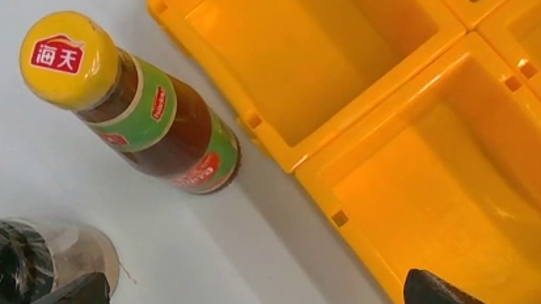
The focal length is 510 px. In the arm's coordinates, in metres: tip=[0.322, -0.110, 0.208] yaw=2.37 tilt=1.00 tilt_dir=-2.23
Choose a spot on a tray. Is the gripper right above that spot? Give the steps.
Tray: at (459, 181)
Going straight down, the gripper lands at: (311, 281)
Gap right in the picture: about 0.096 m
Gap up in the picture: about 0.063 m
Picture right, in the arm's axes = (cos(yaw), sin(yaw)) = (cos(2.37), sin(2.37)) = (-0.717, 0.697)
Picture up, in the arm's axes = (-sin(yaw), cos(yaw)) = (-0.697, -0.717)
Move = gap right * picture right + gap up * picture up = 0.096 * (-0.717, 0.697) + 0.063 * (-0.697, -0.717) = (-0.113, 0.022) m
New position = tip + move = (0.322, -0.110) + (-0.113, 0.022) = (0.209, -0.088) m
Length of the move = sqrt((-0.113)^2 + 0.022^2) = 0.115 m
Lined up (within 0.02 m)? 0.115 >= 0.02, so no
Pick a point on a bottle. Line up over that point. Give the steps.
Bottle: at (147, 114)
Going straight down, the gripper lands at: (311, 281)
Gap right in the picture: about -0.056 m
Gap up in the picture: about 0.071 m
Picture right, in the arm's axes = (cos(yaw), sin(yaw)) = (cos(2.37), sin(2.37)) = (-0.717, 0.697)
Picture up, in the arm's axes = (-sin(yaw), cos(yaw)) = (-0.697, -0.717)
Move = gap right * picture right + gap up * picture up = -0.056 * (-0.717, 0.697) + 0.071 * (-0.697, -0.717) = (-0.009, -0.090) m
New position = tip + move = (0.322, -0.110) + (-0.009, -0.090) = (0.313, -0.200) m
Length of the move = sqrt((-0.009)^2 + (-0.090)^2) = 0.090 m
Lined up to begin with (within 0.02 m)? 0.090 >= 0.02, so no
